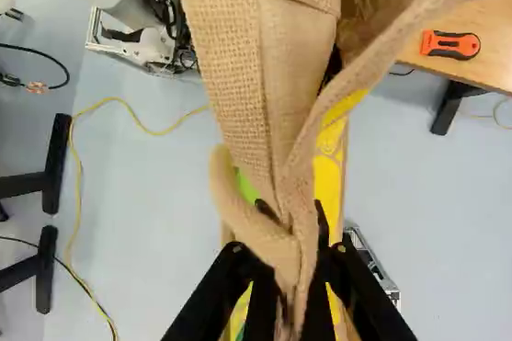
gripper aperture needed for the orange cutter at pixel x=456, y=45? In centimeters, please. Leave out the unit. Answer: 4.6
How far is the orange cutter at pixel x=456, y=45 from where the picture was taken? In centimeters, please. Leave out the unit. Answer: 41.9
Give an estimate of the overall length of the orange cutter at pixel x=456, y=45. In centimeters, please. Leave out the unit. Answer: 10.7
